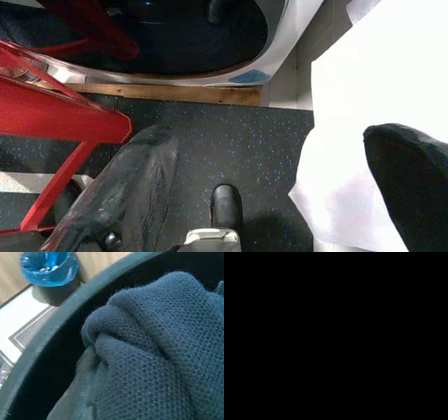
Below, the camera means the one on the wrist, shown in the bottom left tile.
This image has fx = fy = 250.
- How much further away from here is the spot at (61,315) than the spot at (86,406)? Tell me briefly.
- The gap is 5.1cm.
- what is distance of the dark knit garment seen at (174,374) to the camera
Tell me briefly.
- 5.7cm or so.
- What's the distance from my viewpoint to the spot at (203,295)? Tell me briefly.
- 6.2cm or so.
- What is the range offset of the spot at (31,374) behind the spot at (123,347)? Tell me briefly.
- By about 4.5cm.
